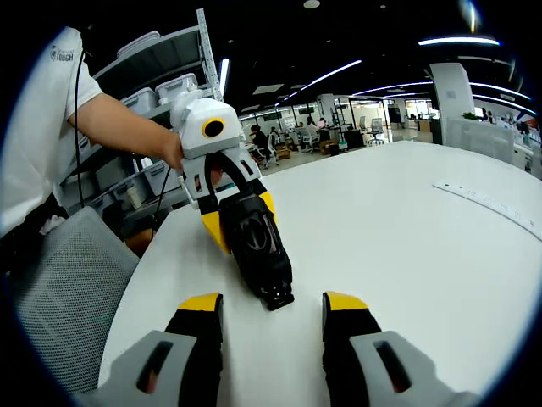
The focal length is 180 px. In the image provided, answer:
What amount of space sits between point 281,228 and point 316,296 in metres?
0.13

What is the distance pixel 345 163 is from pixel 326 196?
0.26 meters

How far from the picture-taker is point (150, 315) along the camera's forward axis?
5.61 inches

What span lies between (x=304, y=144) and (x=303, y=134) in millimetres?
315

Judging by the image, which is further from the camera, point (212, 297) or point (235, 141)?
point (235, 141)

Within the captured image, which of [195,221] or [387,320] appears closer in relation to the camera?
[387,320]

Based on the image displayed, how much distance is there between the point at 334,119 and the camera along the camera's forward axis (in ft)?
15.54

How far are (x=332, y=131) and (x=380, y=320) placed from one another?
204.43 inches

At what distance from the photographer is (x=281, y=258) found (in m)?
0.14

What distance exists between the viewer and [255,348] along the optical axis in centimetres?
10.3

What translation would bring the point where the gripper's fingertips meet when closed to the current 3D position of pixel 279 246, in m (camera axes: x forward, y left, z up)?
(0.017, 0.000, 0.032)

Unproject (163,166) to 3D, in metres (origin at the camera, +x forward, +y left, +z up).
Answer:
(1.072, 0.779, 0.298)

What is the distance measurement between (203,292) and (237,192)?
0.38 m

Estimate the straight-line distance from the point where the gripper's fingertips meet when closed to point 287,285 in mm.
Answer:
15

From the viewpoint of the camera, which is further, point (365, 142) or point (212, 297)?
point (365, 142)

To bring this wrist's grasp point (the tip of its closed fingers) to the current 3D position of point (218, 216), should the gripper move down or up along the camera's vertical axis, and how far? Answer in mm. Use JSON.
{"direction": "up", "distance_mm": 54}

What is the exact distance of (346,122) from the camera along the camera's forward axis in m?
4.80

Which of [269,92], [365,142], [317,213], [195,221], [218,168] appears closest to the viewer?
[218,168]

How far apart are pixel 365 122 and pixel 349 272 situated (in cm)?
605.3

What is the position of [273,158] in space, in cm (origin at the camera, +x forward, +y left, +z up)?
(431.4, 0.3, 125.1)

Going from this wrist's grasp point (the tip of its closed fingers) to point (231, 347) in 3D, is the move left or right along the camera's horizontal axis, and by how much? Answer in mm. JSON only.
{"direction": "left", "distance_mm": 37}

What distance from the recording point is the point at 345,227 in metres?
0.22

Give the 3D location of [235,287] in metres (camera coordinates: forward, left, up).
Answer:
(0.172, 0.041, -0.082)

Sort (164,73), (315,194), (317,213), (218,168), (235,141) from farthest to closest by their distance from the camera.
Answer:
(164,73)
(315,194)
(317,213)
(218,168)
(235,141)

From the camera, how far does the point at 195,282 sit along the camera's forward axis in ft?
0.62

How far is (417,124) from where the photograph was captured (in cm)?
382.2

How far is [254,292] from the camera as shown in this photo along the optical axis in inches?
6.11
